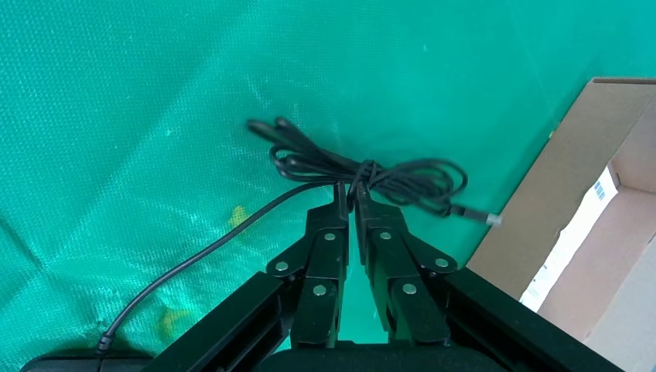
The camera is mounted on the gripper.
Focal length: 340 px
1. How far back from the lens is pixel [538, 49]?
approximately 24.3 cm
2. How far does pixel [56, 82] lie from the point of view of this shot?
approximately 11.4 cm
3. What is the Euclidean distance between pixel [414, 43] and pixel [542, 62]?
approximately 13.2 cm
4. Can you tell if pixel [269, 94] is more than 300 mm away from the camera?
no
